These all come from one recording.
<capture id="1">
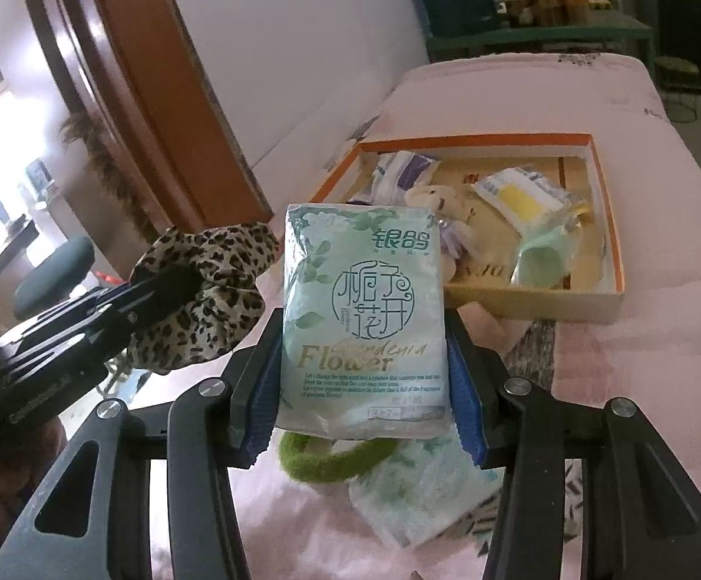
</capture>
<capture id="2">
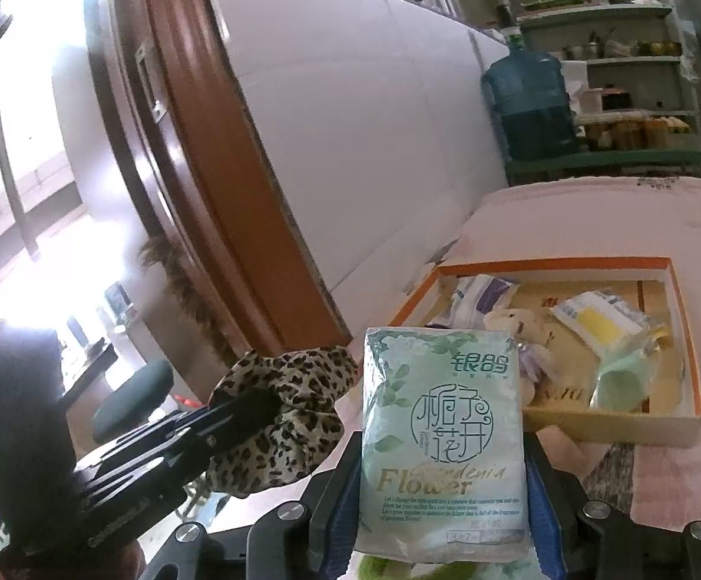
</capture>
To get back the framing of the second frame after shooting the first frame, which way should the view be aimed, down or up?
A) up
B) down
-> A
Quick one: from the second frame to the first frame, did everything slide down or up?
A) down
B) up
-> B
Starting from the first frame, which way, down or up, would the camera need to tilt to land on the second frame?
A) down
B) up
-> B
